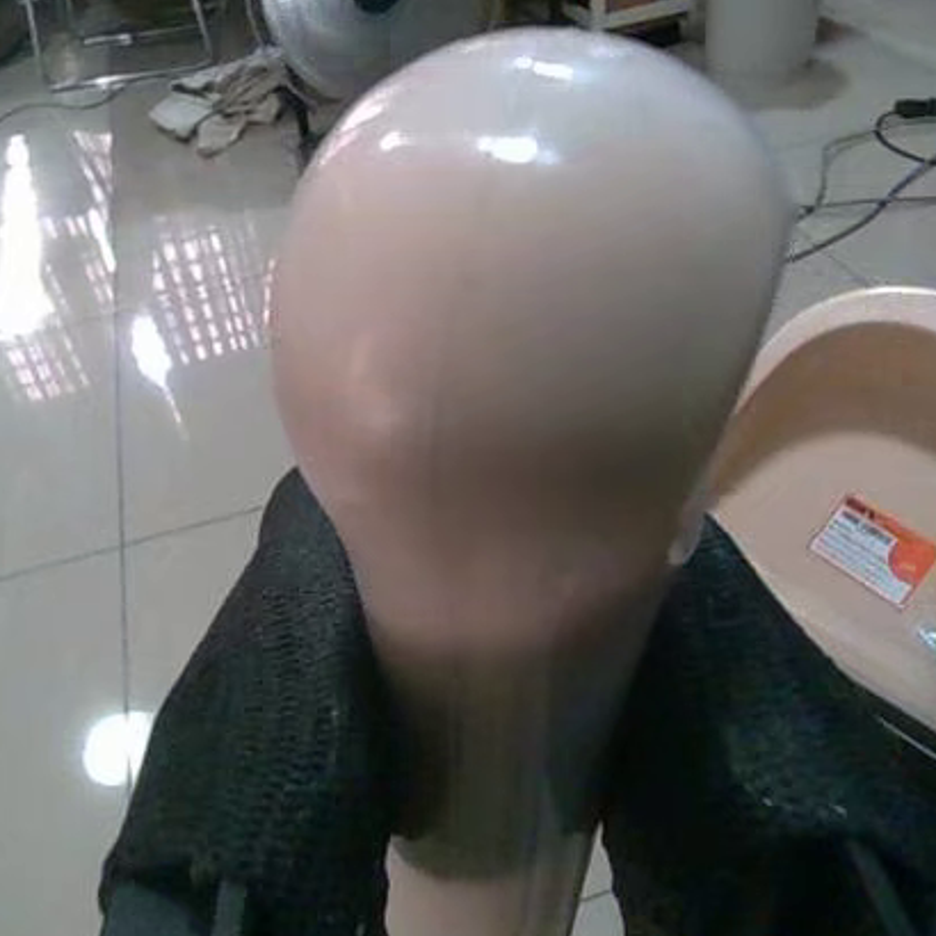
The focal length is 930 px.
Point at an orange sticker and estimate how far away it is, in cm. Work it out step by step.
Position in the image: (870, 551)
Edge pixels: (854, 580), (893, 521)
Apparent size = sqrt((893 - 854)^2 + (580 - 521)^2) = 71 px
Actual size: about 4.1 cm
Distance = focal length * actual size / apparent size = 930 * 4.1 / 71 = 53.7 cm
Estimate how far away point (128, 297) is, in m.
1.387
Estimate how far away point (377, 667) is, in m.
0.064
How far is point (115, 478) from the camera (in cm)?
109.6
